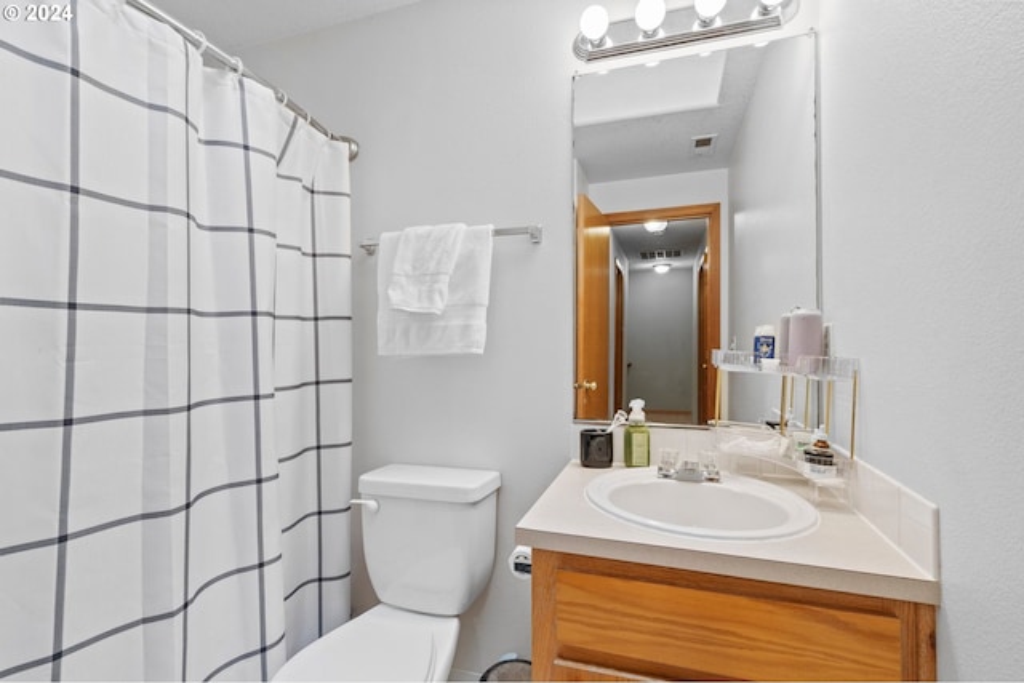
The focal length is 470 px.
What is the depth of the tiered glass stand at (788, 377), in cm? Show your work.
Opposite edges: (713, 405), (858, 405)
Real size ≈ 35.4 cm
Apparent size = 858 − 713 = 145 px
Depth = focal length × real size / apparent size = 470 × 35.4 / 145 = 114.7 cm
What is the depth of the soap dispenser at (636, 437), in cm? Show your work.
Opposite edges: (636, 398), (636, 467)
Real size ≈ 19.9 cm
Apparent size = 467 − 398 = 69 px
Depth = focal length × real size / apparent size = 470 × 19.9 / 69 = 135.6 cm
